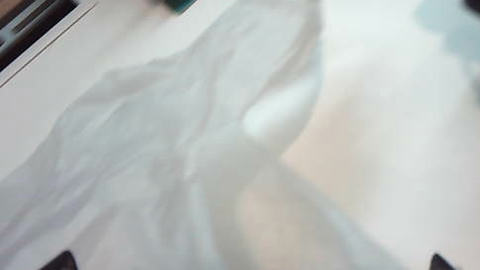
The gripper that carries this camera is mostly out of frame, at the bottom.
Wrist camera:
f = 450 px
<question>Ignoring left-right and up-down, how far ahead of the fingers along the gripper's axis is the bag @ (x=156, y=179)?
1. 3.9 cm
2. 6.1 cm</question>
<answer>2</answer>
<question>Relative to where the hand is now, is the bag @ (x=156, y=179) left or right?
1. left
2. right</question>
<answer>1</answer>
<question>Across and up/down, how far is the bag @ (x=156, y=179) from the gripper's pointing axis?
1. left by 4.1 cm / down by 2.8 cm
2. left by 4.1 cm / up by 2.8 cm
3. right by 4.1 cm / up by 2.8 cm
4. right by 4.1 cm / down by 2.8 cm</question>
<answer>1</answer>
